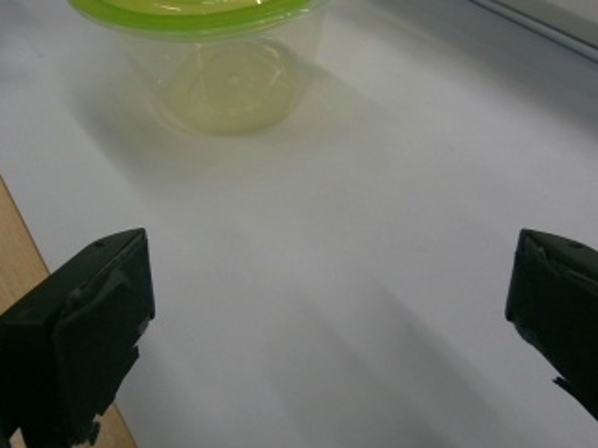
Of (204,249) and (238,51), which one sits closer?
(204,249)

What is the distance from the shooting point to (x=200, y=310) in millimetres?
145

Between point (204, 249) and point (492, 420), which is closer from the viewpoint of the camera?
point (492, 420)

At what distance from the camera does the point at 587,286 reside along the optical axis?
7.0 centimetres

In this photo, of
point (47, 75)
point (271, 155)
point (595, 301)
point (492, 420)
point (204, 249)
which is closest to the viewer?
point (595, 301)

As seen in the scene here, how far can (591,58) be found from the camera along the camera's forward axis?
19.5 centimetres

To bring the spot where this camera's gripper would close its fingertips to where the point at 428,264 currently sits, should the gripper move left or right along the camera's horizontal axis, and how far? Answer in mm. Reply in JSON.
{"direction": "right", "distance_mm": 40}

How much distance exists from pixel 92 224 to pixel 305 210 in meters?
0.088

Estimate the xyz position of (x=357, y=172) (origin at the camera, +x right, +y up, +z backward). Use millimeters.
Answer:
(25, 22, -172)

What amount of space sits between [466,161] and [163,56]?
165 mm

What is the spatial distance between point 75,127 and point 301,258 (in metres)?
0.132

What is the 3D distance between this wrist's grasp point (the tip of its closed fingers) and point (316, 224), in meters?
0.048

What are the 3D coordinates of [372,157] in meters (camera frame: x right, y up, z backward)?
(0.032, 0.029, -0.176)

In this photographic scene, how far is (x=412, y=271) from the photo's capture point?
14.8 centimetres

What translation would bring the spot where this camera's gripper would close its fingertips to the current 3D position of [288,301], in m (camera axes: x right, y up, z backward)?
(-0.011, -0.021, -0.032)

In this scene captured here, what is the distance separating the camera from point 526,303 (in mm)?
87

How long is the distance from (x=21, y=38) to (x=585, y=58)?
0.307m

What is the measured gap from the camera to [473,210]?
0.160 metres

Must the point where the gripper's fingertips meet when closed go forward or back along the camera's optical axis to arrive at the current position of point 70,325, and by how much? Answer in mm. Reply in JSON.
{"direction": "back", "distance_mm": 52}

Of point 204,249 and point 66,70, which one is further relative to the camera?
point 66,70

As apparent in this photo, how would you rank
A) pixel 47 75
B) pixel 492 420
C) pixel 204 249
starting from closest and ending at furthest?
pixel 492 420 < pixel 204 249 < pixel 47 75

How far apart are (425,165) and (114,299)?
137 millimetres

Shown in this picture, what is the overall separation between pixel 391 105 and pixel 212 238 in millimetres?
104

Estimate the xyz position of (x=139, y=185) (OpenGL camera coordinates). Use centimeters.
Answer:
(-6.9, 1.7, -17.5)

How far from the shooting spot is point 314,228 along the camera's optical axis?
15.9 centimetres

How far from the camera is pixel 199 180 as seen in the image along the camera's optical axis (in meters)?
0.175

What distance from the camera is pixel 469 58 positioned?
0.205 m
